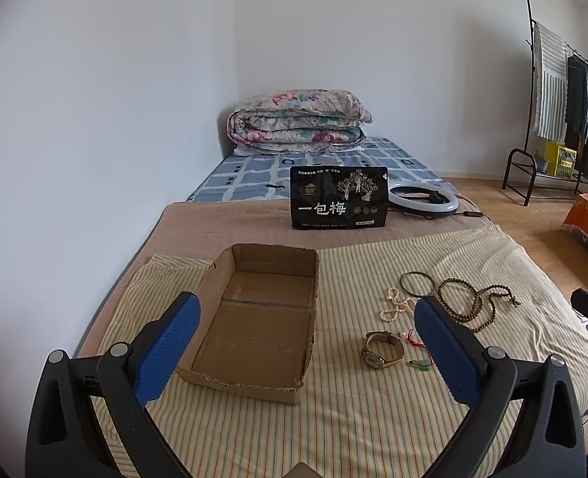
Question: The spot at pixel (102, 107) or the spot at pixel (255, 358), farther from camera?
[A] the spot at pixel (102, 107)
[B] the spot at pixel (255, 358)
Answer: [A]

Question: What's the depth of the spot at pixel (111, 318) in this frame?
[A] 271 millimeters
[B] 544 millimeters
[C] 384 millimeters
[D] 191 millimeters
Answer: [C]

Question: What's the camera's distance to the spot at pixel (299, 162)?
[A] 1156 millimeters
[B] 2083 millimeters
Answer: [A]

